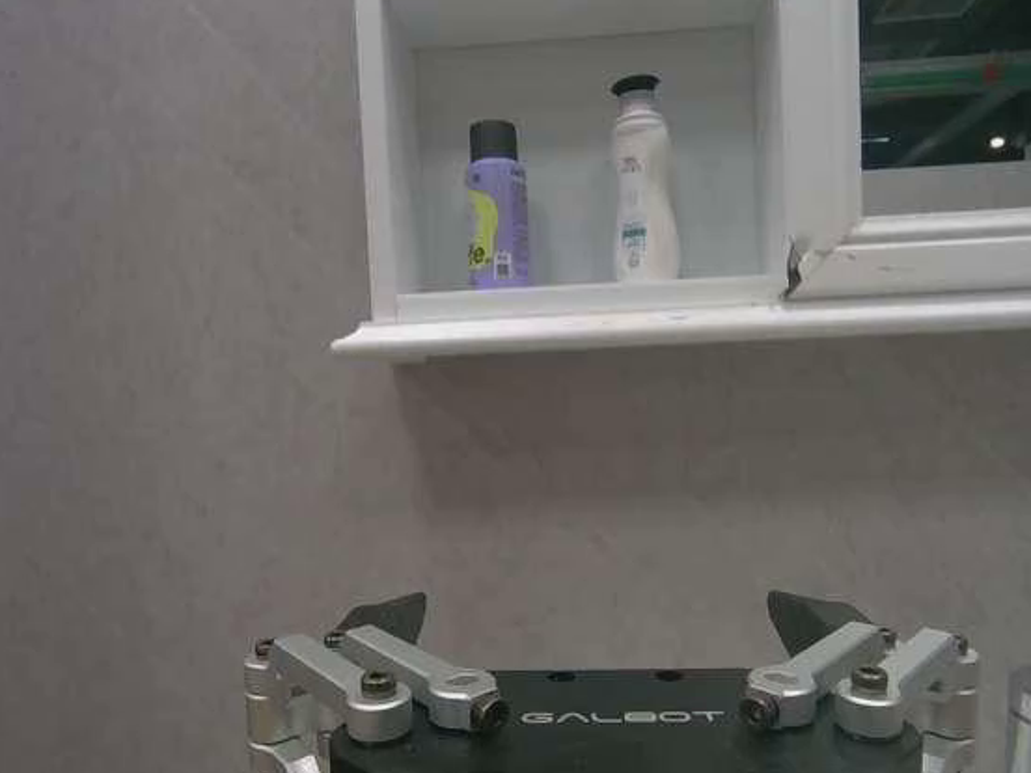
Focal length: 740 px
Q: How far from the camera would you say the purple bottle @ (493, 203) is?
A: 51 centimeters
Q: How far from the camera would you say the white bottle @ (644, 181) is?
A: 51 centimeters
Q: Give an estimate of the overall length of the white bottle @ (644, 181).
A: 15 centimeters
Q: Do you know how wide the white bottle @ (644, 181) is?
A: 4 centimeters
